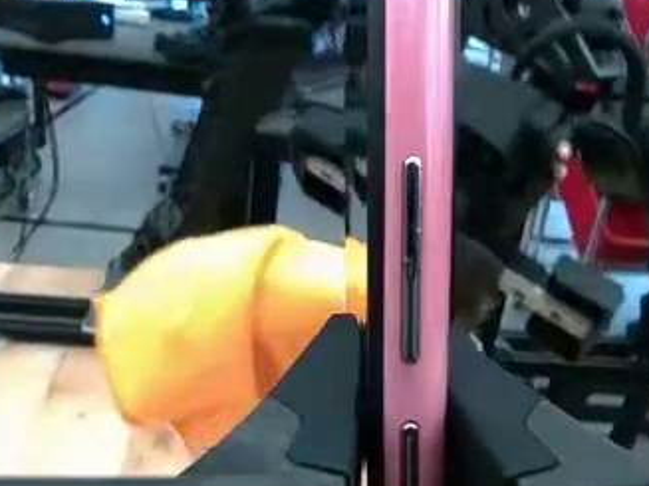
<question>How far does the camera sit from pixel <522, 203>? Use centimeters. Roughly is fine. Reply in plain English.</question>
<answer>Maybe 31 cm.</answer>
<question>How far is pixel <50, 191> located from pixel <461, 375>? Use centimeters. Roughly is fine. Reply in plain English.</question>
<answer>The distance is about 335 cm.</answer>
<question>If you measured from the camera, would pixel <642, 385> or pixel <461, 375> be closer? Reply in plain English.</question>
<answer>Looks like pixel <461, 375>.</answer>
